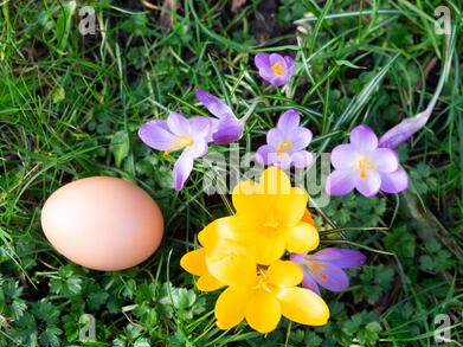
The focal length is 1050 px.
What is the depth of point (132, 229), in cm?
48.6
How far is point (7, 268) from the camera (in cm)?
52.7
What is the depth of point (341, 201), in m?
0.533
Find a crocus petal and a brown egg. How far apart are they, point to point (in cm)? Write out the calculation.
Crocus petal: pixel (303, 306), depth ≈ 47.1 cm
Brown egg: pixel (102, 223), depth ≈ 48.0 cm
Gap in the image plane ≈ 9.9 cm
Depth gap = 48.0 - 47.1 = 0.9 cm
Distance = sqrt(gap in the image plane^2 + depth gap^2) = sqrt(9.9^2 + 0.9^2) = 9.9 cm
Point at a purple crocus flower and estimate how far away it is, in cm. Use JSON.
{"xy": [365, 166], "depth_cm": 48.6}
